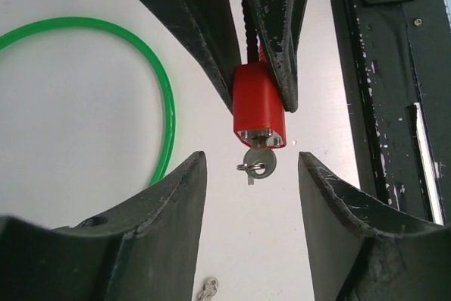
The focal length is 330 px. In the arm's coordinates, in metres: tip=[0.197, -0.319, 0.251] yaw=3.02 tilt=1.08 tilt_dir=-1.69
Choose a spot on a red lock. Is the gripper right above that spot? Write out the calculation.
Red lock: at (259, 111)
Going straight down, the gripper lands at: (252, 158)
Offset right in the image ≈ 0.004 m
Offset up in the image ≈ 0.018 m
Image right, in the arm's axes = (cos(yaw), sin(yaw)) = (cos(3.02), sin(3.02)) = (-0.993, 0.121)
Image up, in the arm's axes = (-sin(yaw), cos(yaw)) = (-0.121, -0.993)
Move = offset right × image right + offset up × image up = 0.004 × (-0.993, 0.121) + 0.018 × (-0.121, -0.993) = (-0.006, -0.017) m
Goal = tip + move = (0.197, -0.319) + (-0.006, -0.017) = (0.191, -0.336) m
Length of the move = √((-0.006)² + (-0.017)²) = 0.018 m
Lined up (within 0.02 m)? 0.018 < 0.02, so yes
